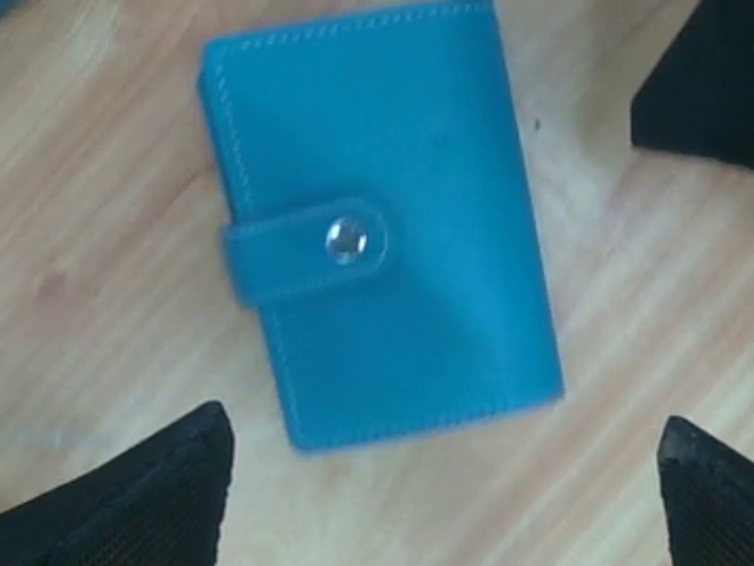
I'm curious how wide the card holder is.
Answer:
7.7 cm
